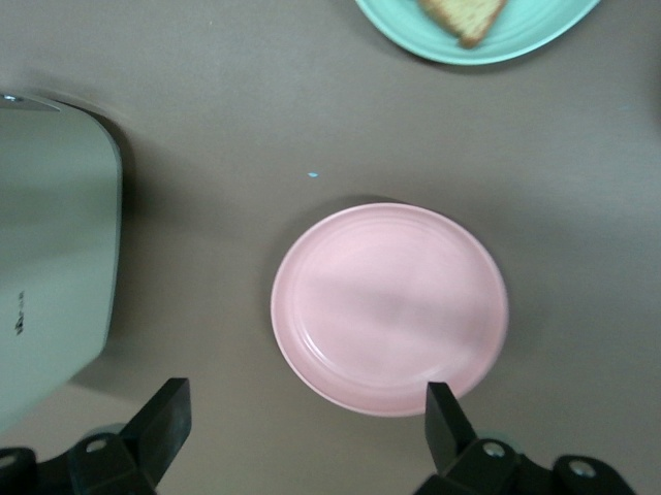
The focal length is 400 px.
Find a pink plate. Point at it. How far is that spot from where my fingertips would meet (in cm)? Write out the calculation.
Where the fingertips would meet: pixel (308, 403), depth ≈ 16.4 cm
Pink plate: pixel (388, 298), depth ≈ 36.0 cm
Ahead = object depth - fingertip depth = 36.0 - 16.4 = 19.6 cm
Right of the fingertips ≈ 6.0 cm
Down from the fingertips ≈ -2.0 cm
Total distance = √(ahead² + right² + down²) = √(19.6² + 6.0² + (-2.0)²) = 20.6 cm
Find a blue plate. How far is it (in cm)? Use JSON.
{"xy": [527, 25], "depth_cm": 28.1}
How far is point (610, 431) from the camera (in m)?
0.377
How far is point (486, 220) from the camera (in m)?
0.334
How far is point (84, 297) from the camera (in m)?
0.329
